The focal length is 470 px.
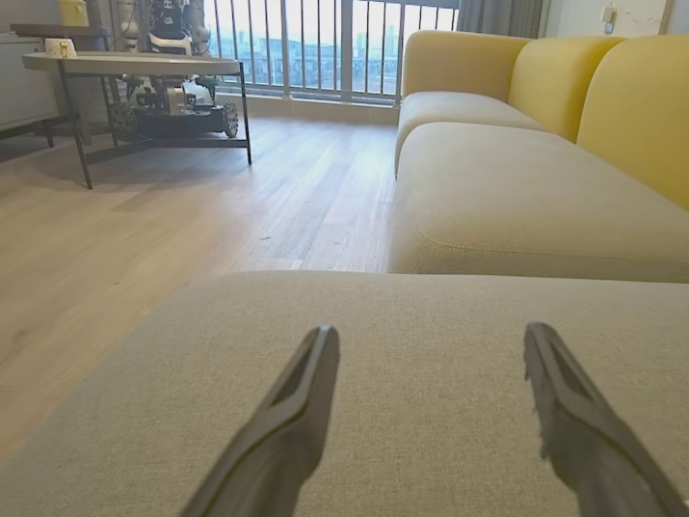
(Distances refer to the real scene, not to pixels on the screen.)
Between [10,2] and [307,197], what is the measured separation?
2.01 meters

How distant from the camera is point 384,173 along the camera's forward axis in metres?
2.38

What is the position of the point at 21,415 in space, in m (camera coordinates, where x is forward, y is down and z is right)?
(0.860, 0.267, -0.542)

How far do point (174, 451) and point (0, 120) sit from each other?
2557 millimetres

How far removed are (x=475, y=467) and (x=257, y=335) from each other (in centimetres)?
20.7

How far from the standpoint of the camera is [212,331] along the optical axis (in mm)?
403

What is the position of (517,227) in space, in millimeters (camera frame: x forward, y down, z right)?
(688, -49, 261)

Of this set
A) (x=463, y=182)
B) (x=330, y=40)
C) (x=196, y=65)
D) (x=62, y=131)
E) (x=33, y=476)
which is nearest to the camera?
(x=33, y=476)

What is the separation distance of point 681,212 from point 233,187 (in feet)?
5.55

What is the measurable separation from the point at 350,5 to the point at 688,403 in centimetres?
408.5

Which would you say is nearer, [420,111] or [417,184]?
[417,184]

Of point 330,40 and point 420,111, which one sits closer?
point 420,111

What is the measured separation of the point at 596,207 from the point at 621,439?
31.76 inches

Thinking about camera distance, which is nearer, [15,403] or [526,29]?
[15,403]

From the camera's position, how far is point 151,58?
7.214ft

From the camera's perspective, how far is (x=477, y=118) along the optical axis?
5.859 ft

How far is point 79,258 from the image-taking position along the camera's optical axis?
144.0 cm

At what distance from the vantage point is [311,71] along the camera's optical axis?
4047mm

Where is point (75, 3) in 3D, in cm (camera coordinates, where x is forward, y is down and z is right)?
(279.7, -133.7, -139.7)

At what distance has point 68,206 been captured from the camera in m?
1.82

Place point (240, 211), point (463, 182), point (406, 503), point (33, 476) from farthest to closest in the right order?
1. point (240, 211)
2. point (463, 182)
3. point (33, 476)
4. point (406, 503)

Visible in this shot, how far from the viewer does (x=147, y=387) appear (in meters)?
0.34

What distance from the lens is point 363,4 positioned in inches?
149.70
